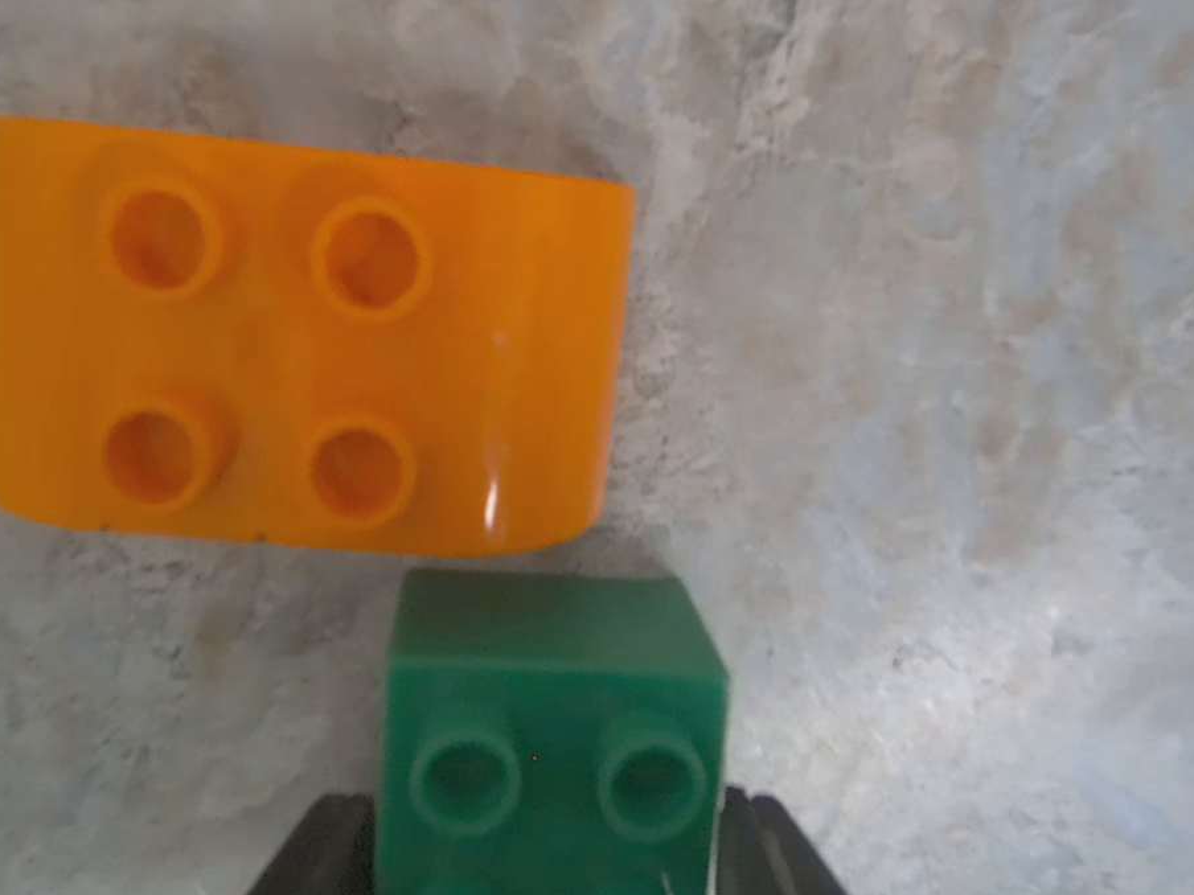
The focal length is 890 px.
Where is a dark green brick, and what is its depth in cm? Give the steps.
Pixel: (553, 727)
Opposite edges: (376, 818), (715, 839)
Apparent size = sqrt((715 - 376)**2 + (839 - 818)**2) = 340 px
Physical size ~ 3.0 cm
Distance = focal length * physical size / apparent size = 890 * 3.0 / 340 = 7.9 cm
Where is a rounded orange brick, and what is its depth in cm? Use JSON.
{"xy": [290, 331], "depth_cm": 7.0}
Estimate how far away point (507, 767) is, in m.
0.073
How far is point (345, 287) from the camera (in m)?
0.070
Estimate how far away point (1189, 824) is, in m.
0.105
